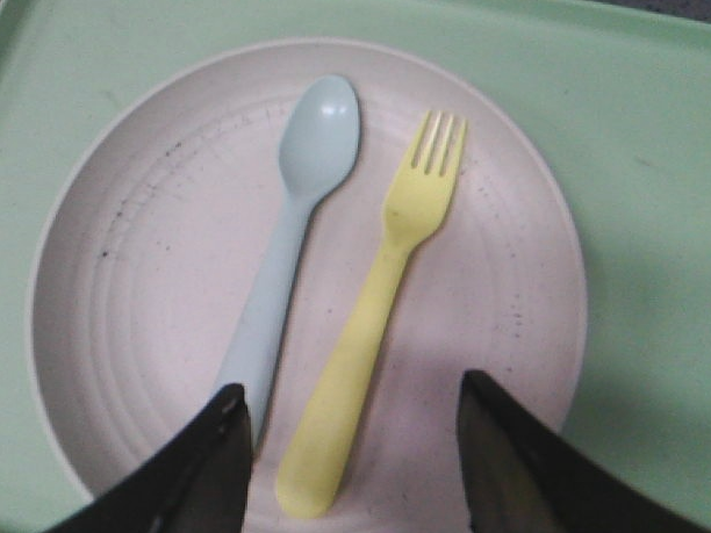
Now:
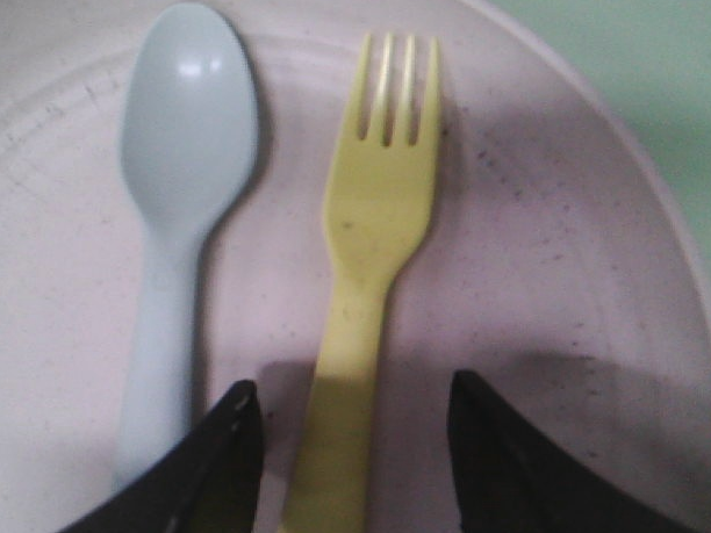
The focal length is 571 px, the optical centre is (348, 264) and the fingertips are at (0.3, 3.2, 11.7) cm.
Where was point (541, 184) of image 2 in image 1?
[512, 212]
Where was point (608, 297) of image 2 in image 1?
[535, 282]
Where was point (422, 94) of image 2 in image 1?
[452, 148]
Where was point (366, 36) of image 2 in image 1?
[428, 110]
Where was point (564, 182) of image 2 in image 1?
[523, 212]
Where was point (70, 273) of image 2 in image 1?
[234, 211]
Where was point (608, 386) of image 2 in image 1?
[525, 333]
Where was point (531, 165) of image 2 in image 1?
[507, 200]
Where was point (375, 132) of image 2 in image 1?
[422, 165]
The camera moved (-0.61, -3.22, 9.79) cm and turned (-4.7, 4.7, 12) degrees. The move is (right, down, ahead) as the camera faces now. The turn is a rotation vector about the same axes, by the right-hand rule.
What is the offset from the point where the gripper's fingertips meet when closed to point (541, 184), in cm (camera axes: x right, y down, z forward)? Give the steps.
In image 1: (512, 212)
Lens distortion: small
Without the rotation = (512, 212) rotated by (4.7, -4.7, -12) degrees = (445, 138)
Parallax in x = 445 - 541 = -96 px
Pixels from centre = 445 - 348 = 97 px
Depth = (focal length * move right - pixels from centre * move ahead) / parallax = (571 * (-0.61) - 97 * 9.79) / (-96) = (-348.31 - 949.63) / (-96) = -1297.94 / (-96) = 13.5 cm
Right of the camera = (x - centre x) * depth / focal length = (541 - 348) * 13.5 / 571 = 4.6 cm
Down from the camera = (y - centre y) * depth / focal length = (184 - 264) * 13.5 / 571 = -1.9 cm
From the fingertips = (right, down, depth) - fingertips = (4.6, -1.9, 13.5) - (0.3, 3.2, 11.7) = (4.3, -5.1, 1.8) cm
Between the fingers? no
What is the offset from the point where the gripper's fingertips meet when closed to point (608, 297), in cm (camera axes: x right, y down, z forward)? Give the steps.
In image 1: (535, 282)
Lens distortion: small
Without the rotation = (535, 282) rotated by (4.7, -4.7, -12) degrees = (480, 202)
Parallax in x = 480 - 608 = -128 px
Pixels from centre = 480 - 348 = 132 px
Depth = (focal length * move right - pixels from centre * move ahead) / parallax = (571 * (-0.61) - 132 * 9.79) / (-128) = (-348.31 - 1292.28) / (-128) = -1640.59 / (-128) = 12.8 cm
Right of the camera = (x - centre x) * depth / focal length = (608 - 348) * 12.8 / 571 = 5.8 cm
Down from the camera = (y - centre y) * depth / focal length = (297 - 264) * 12.8 / 571 = 0.7 cm
From the fingertips = (right, down, depth) - fingertips = (5.8, 0.7, 12.8) - (0.3, 3.2, 11.7) = (5.5, -2.5, 1.1) cm
Between the fingers? no
